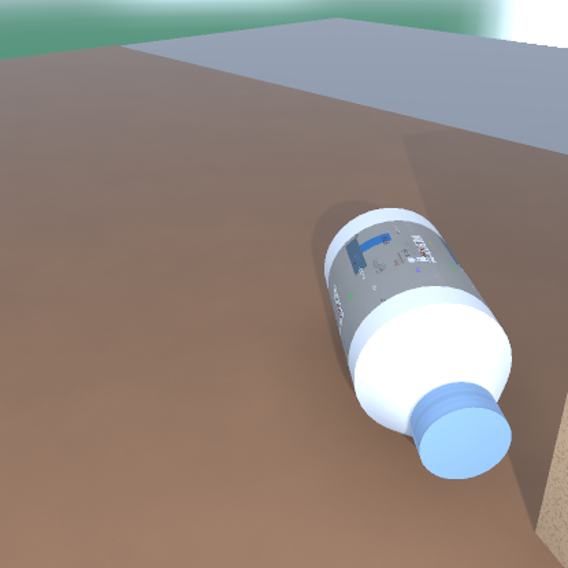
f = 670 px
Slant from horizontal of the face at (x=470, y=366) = 39 degrees
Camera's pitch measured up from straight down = 61 degrees
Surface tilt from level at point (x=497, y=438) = 90 degrees
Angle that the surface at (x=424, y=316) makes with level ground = 36 degrees
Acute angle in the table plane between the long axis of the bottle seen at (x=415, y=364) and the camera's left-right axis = 86 degrees
